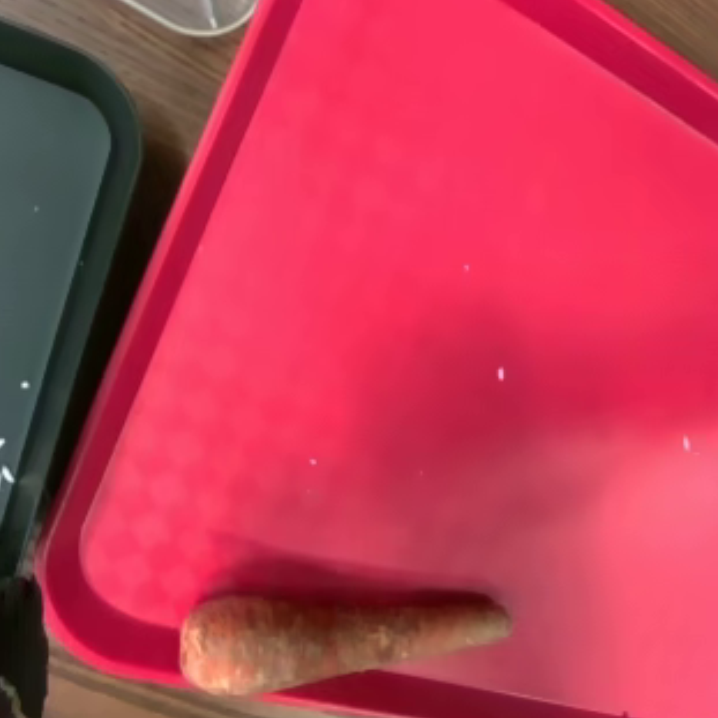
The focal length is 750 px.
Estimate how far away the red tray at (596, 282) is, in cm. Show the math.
Real span ≈ 29.4 cm
Edge pixels: (395, 714), (679, 57)
Apparent span = √((679 - 395)² + (714 - 57)²) = 716 px
Depth = focal length × real span / apparent span = 750 × 29.4 / 716 = 30.8 cm
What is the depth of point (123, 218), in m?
0.244
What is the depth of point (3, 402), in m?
0.251
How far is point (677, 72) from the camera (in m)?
0.288
